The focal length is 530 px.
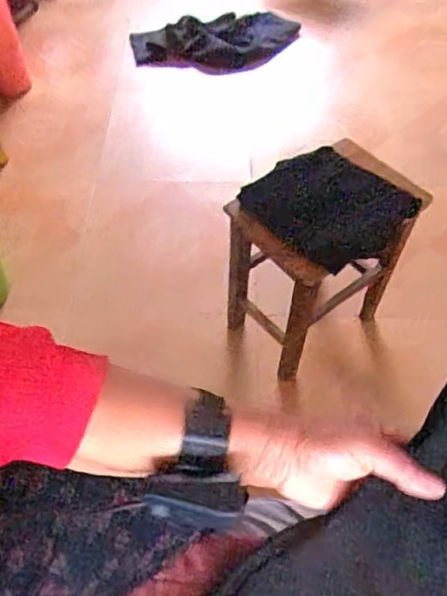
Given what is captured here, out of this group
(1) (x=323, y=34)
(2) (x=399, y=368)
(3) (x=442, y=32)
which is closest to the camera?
(2) (x=399, y=368)

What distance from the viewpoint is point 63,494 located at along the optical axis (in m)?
0.452

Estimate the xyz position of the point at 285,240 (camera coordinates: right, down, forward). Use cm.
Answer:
(11.6, -11.0, 102.3)

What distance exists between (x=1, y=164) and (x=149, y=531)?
173.5 cm

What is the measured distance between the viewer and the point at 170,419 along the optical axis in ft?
1.346

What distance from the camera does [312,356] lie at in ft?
4.945

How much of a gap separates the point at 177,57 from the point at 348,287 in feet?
5.263

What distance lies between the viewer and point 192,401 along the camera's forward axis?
1.356ft

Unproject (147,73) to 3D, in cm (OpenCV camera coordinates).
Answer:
(-33.2, -97.9, 228.2)

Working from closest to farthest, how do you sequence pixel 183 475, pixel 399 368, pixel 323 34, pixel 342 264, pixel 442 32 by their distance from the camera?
pixel 183 475 → pixel 342 264 → pixel 399 368 → pixel 442 32 → pixel 323 34

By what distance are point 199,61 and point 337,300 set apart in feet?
5.134

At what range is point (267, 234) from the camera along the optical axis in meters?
1.039

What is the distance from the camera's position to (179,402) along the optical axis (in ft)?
1.356

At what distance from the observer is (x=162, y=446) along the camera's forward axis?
1.333 feet

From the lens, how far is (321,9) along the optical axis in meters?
2.267

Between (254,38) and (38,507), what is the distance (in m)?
2.245

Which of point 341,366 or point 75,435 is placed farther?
point 341,366

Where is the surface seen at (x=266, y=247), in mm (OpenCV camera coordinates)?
(83, -99, 1056)

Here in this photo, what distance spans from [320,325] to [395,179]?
52.6 cm

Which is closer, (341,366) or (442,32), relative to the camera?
(341,366)

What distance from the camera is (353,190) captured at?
3.233ft

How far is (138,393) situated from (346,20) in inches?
90.73

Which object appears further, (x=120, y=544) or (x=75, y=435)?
(x=120, y=544)
